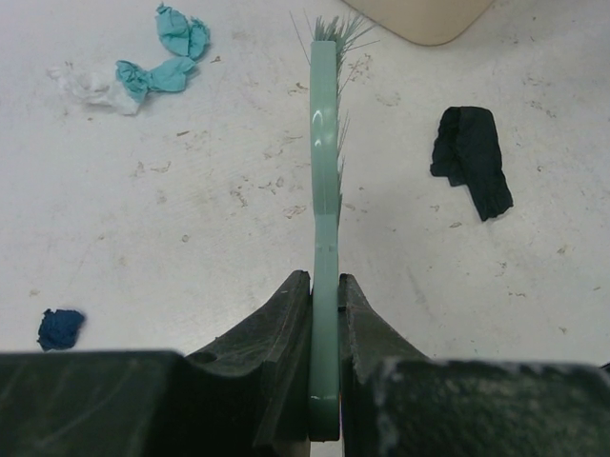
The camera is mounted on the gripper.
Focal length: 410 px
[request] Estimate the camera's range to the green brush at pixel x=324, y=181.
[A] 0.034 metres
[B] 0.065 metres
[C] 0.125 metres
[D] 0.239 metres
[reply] C
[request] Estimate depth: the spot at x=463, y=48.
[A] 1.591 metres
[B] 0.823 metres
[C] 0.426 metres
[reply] C
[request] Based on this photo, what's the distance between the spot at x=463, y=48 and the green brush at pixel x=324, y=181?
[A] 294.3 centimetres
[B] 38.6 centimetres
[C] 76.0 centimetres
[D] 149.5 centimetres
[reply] B
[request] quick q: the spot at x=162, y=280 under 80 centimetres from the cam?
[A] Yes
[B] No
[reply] A
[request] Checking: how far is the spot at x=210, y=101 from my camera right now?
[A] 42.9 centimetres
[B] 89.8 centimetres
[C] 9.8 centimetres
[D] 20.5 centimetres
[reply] A
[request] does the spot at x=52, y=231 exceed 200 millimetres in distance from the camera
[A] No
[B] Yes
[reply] B
